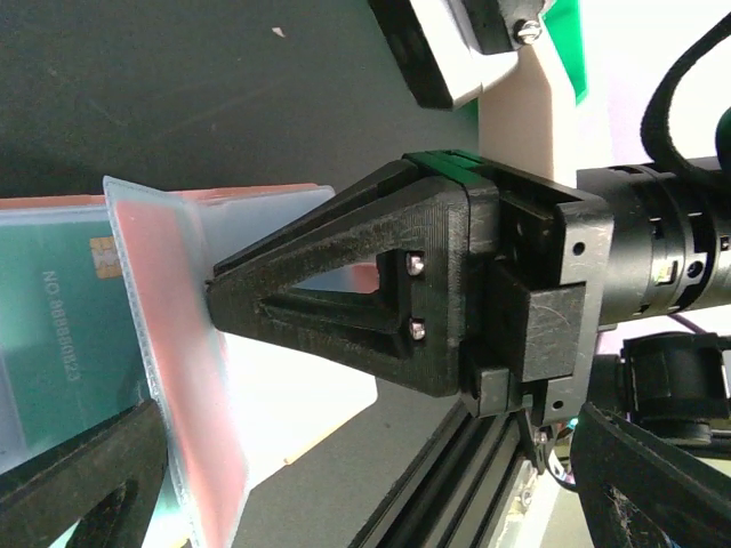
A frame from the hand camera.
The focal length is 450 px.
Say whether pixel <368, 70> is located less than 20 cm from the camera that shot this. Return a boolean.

false

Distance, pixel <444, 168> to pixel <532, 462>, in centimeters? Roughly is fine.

32 cm

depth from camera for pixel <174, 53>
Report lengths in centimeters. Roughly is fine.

15 cm

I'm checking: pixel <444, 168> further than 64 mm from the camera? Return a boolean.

true

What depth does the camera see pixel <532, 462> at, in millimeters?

372 mm

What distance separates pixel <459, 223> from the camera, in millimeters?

113 mm

